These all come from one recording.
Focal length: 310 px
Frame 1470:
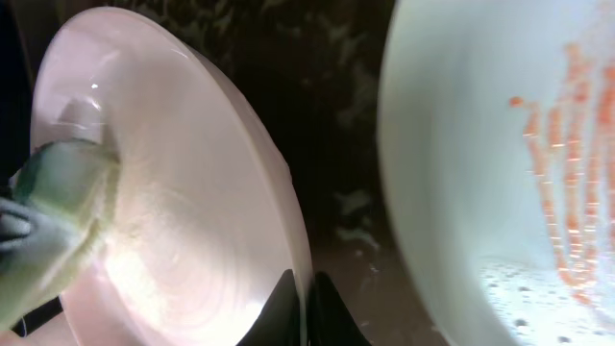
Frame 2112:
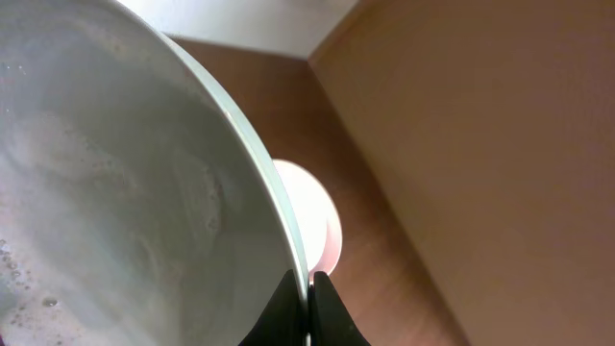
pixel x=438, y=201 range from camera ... 62.2 centimeters
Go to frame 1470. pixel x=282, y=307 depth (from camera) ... 6.9 centimeters
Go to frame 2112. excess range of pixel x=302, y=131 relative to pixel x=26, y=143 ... 46.8 centimeters
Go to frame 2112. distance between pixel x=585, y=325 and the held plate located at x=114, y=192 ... 68.5 centimeters
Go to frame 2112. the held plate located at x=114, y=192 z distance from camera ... 13.4 centimeters
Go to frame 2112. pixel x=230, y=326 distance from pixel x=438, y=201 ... 58.1 centimeters
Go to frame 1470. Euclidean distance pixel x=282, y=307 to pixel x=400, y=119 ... 6.5 centimeters
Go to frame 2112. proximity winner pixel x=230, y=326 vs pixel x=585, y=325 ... pixel x=230, y=326
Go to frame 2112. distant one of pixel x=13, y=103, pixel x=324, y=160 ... pixel x=324, y=160
